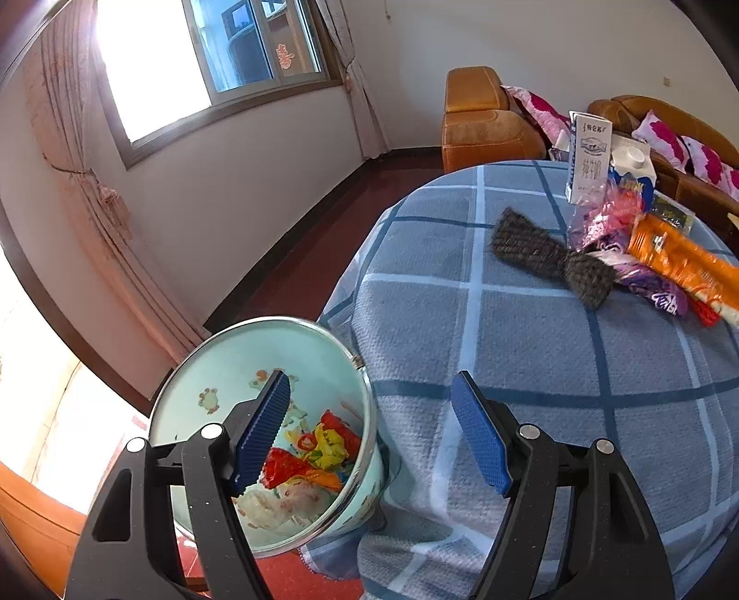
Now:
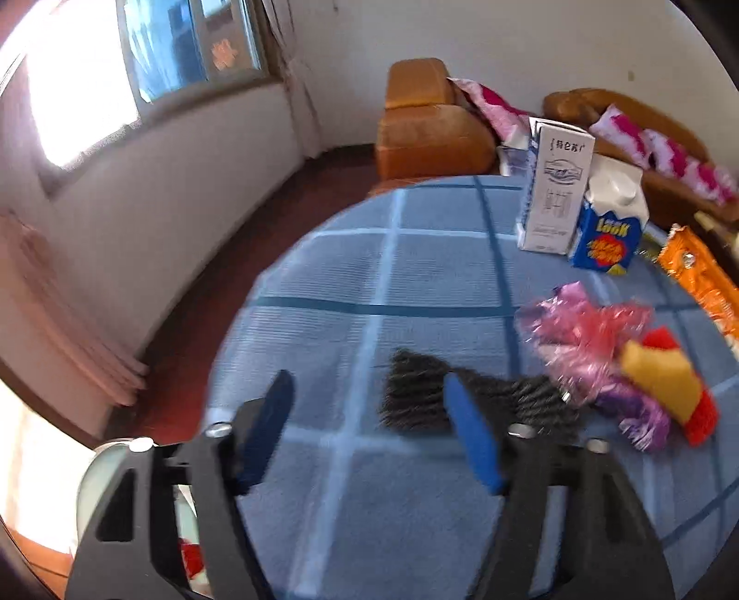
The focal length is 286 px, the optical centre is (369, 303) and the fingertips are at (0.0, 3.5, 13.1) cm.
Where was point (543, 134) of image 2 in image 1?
[578, 121]
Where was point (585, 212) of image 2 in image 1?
[611, 174]
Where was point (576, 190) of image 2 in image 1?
[603, 159]
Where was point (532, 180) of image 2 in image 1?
[573, 152]
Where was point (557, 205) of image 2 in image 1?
[592, 170]
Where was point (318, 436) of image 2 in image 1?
[457, 284]
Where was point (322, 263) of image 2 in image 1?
[435, 200]
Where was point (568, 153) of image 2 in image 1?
[596, 133]
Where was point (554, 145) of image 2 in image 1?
[586, 128]
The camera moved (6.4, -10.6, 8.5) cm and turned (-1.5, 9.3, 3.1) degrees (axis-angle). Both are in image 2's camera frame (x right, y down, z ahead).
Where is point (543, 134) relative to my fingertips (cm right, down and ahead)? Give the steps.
Match in image 1: (578, 121)
Lens distortion: too large to triangulate
Depth by eye ≈ 16.9 cm
Right of the camera ≈ 14.1 cm
Down from the camera ≈ -13.7 cm
From the fingertips = (right, down, depth) - fingertips = (14.1, -13.7, 16.9) - (0.0, 3.5, 13.1) = (14.1, -17.2, 3.8) cm
Would the fingertips close on that exact spot? no
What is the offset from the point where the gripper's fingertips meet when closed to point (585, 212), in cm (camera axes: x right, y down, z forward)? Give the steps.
Match in image 1: (611, 174)
Lens distortion: too large to triangulate
Depth by eye ≈ 19.4 cm
Right of the camera ≈ 19.5 cm
Down from the camera ≈ -8.2 cm
From the fingertips = (right, down, depth) - fingertips = (19.5, -8.2, 19.4) - (0.0, 3.5, 13.1) = (19.5, -11.7, 6.3) cm
Would the fingertips close on that exact spot? no
